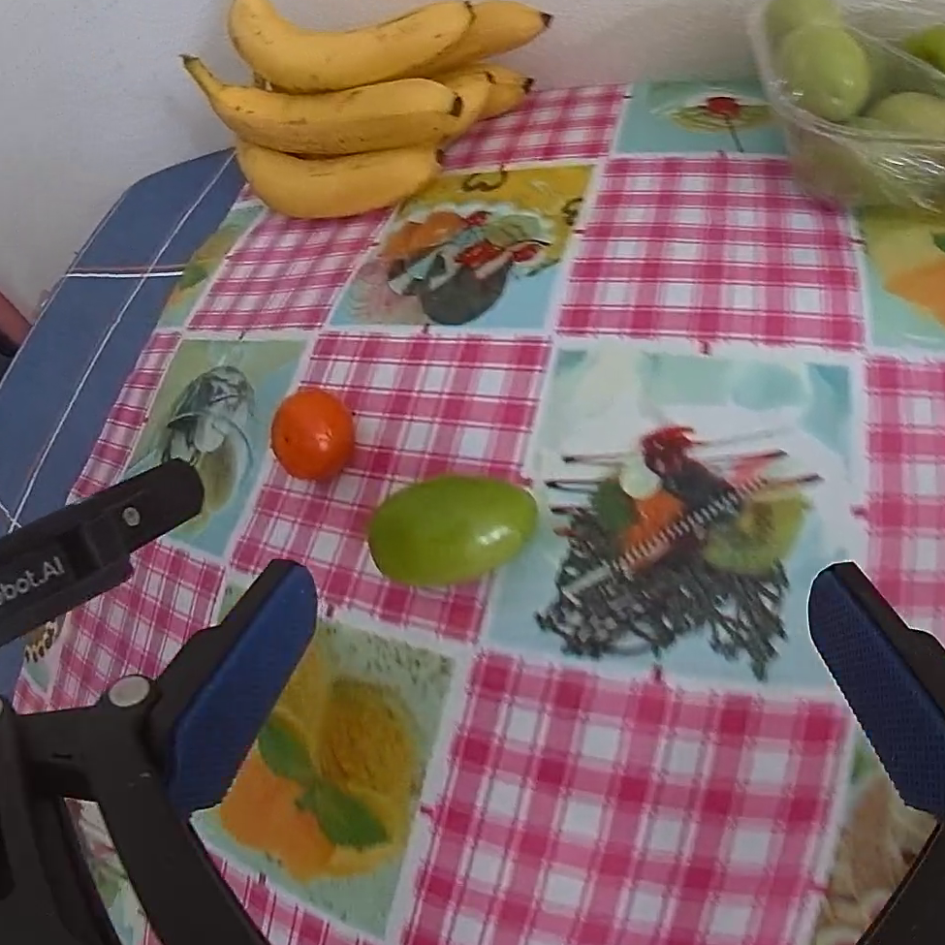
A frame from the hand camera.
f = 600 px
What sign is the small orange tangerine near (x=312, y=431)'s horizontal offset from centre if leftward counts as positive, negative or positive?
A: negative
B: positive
B

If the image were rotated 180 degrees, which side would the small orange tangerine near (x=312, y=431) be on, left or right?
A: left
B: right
B

